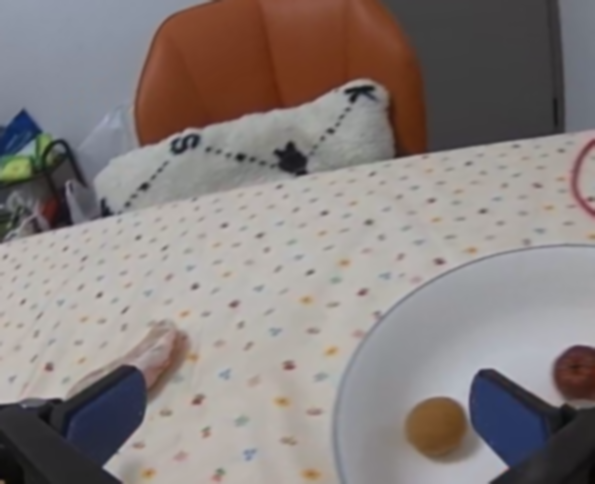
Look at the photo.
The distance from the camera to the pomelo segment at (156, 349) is 30.5 cm.
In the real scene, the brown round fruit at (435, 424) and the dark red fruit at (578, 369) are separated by 7.1 cm, point to point.
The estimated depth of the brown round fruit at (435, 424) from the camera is 20.8 cm.
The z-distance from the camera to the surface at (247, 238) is 43.4 cm.
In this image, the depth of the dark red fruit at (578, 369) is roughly 21.0 cm.
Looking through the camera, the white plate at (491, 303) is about 26.4 cm away.
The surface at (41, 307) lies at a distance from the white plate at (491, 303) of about 35.3 cm.
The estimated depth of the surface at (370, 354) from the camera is 23.9 cm.
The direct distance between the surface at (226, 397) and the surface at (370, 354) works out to 9.2 cm.
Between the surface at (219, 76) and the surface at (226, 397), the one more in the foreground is the surface at (226, 397).
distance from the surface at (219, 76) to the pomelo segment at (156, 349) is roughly 67.1 cm
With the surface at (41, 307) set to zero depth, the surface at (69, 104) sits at 147.7 cm.
